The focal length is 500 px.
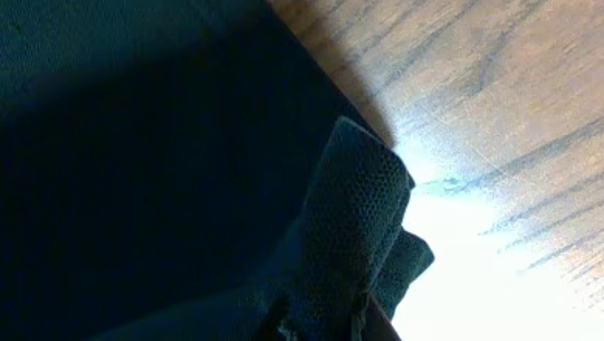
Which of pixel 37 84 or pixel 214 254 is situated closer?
pixel 37 84

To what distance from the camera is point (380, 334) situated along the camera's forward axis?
76 mm

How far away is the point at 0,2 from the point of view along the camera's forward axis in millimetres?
156

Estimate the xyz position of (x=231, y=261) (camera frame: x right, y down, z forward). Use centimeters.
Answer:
(-2.7, 3.5, 20.0)

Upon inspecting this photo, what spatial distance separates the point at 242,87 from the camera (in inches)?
6.80

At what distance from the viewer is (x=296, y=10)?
0.163 meters

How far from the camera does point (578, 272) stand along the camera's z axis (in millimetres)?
220

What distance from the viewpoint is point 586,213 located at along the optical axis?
207 mm

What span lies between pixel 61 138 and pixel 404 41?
0.123 meters

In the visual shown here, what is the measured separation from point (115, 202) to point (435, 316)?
5.63 inches

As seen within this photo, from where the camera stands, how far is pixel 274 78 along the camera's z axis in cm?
17.2

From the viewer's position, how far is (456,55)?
174mm

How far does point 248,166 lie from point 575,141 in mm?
128

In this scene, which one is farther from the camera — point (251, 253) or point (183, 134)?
point (251, 253)

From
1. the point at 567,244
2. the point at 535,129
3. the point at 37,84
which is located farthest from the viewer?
the point at 567,244

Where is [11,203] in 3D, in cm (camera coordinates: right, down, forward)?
(-10.3, 1.2, 18.4)

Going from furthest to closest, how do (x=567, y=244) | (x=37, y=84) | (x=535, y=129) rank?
(x=567, y=244)
(x=535, y=129)
(x=37, y=84)

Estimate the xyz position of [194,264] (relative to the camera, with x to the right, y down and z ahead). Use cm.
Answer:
(-4.1, 3.6, 19.9)

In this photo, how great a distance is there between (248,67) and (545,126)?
115 millimetres

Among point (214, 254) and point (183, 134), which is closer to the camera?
point (183, 134)

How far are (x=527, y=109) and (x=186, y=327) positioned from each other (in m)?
0.162

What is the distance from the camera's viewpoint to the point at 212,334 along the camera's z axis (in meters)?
0.215

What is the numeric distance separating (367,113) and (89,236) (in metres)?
0.113
